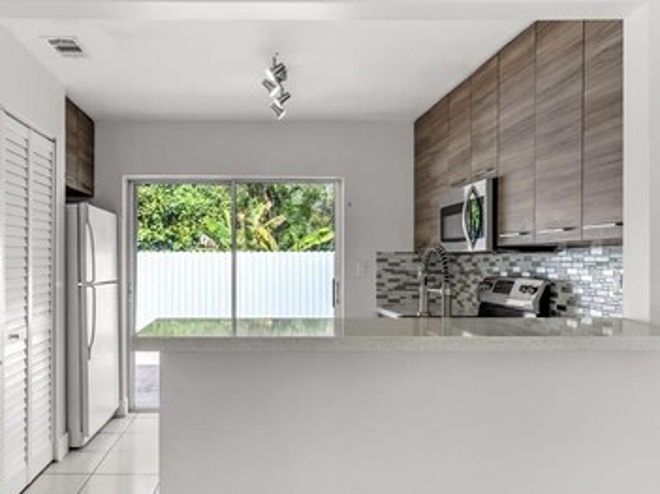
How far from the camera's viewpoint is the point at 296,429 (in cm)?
221

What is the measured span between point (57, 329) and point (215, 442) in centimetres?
243

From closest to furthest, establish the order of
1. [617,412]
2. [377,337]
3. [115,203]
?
[377,337] → [617,412] → [115,203]

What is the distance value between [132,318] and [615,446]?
4.11 m

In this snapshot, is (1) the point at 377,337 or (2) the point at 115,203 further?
(2) the point at 115,203

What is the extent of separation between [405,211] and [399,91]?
1305 millimetres

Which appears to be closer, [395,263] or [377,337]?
[377,337]

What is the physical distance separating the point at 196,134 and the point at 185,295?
129cm

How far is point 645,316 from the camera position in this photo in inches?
91.6

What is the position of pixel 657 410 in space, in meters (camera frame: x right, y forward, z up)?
(0.99, 2.34, -0.50)

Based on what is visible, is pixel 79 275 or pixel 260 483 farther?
pixel 79 275

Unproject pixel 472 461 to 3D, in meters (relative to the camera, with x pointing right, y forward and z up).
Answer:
(0.43, 2.27, -0.66)

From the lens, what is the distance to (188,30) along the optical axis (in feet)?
10.9

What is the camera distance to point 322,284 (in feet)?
19.1

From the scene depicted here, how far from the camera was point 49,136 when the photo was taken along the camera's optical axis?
13.1ft

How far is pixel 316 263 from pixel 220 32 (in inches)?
108

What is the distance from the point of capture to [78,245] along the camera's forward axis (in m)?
4.32

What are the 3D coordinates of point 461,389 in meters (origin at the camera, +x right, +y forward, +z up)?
(0.40, 2.27, -0.44)

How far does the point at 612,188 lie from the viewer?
8.88 feet

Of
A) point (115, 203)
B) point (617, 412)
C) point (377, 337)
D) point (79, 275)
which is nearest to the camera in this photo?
point (377, 337)

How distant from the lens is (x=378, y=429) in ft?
7.34

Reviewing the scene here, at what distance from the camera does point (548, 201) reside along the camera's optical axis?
10.7 ft

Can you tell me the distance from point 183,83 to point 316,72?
826 millimetres
